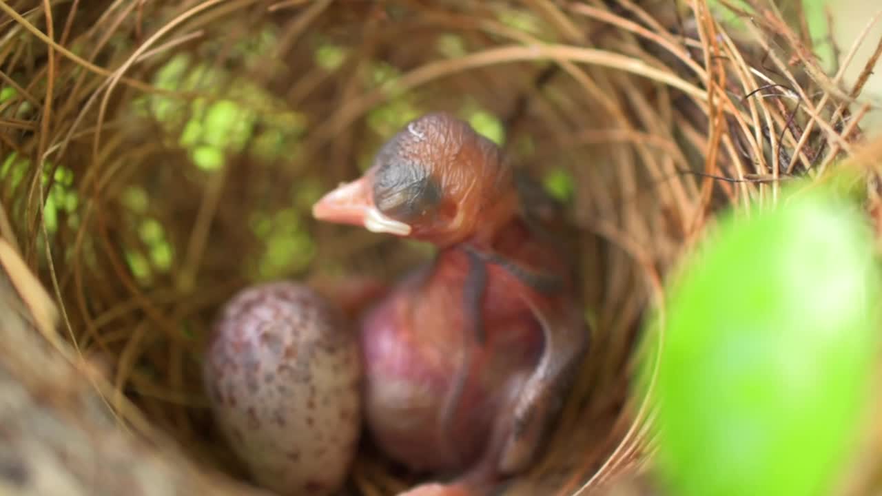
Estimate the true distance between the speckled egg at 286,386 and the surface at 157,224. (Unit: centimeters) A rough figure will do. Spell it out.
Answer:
three centimetres
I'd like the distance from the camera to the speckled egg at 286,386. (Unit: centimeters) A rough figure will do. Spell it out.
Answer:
twelve centimetres
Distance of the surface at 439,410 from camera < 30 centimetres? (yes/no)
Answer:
yes
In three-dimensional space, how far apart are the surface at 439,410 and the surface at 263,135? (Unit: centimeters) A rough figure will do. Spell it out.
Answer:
four centimetres
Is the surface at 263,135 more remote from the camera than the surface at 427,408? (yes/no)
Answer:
yes
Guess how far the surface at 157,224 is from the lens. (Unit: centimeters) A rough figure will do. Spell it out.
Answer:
thirteen centimetres
